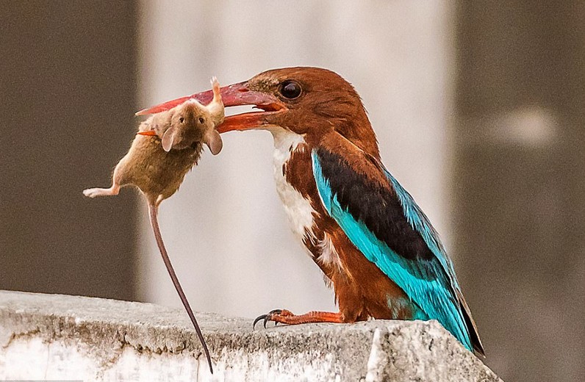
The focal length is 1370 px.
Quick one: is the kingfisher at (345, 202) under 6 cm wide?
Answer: no
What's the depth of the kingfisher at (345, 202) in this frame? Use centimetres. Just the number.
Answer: 56
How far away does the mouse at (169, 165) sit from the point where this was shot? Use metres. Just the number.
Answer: 0.55
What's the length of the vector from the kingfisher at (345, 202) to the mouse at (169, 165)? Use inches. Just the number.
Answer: 3
